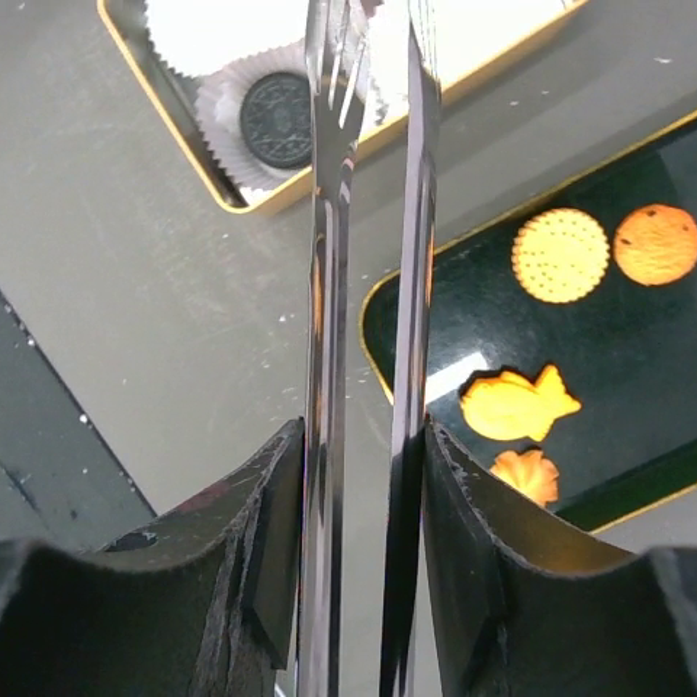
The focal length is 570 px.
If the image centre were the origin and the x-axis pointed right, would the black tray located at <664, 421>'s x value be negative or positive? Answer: positive
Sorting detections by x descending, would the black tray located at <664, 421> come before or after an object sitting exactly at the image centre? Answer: before
